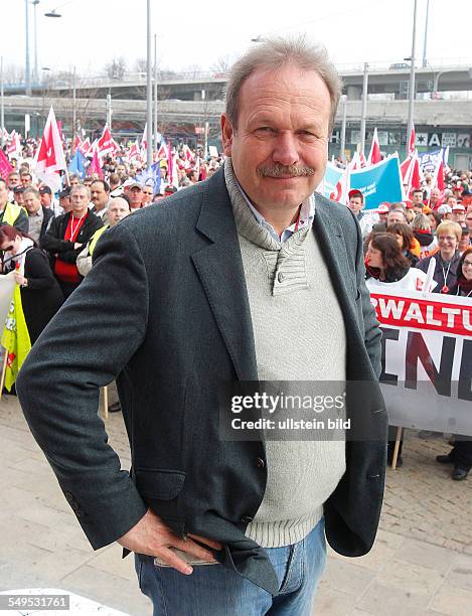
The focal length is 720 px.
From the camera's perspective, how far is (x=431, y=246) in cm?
948

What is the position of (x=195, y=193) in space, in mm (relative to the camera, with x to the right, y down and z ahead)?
(-97, -274, 1727)

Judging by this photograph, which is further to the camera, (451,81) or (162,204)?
(451,81)

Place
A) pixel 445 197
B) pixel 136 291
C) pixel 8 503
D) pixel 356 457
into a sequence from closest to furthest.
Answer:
pixel 136 291 → pixel 356 457 → pixel 8 503 → pixel 445 197

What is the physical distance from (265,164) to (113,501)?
0.82m

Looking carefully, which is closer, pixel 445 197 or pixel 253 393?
pixel 253 393

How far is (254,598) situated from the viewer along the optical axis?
1745 mm

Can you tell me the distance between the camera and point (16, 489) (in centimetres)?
469

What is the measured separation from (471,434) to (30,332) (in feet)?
13.3

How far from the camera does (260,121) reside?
1.60 m

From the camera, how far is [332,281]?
1.84 metres

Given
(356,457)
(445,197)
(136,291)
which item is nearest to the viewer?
(136,291)

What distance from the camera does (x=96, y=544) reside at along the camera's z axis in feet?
5.33

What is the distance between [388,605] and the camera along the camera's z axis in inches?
141

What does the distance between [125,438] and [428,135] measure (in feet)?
197

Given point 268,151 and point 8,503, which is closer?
point 268,151

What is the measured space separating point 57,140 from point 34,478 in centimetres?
1008

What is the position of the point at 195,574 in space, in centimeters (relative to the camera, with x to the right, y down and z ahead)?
(-10, 64, 173)

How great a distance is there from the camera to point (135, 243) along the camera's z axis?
5.10 ft

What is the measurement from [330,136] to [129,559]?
2887 millimetres

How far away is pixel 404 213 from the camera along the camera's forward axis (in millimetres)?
9477

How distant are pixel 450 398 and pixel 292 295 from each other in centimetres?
390

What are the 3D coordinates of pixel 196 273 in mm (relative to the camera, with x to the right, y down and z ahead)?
(-87, -77, 1596)
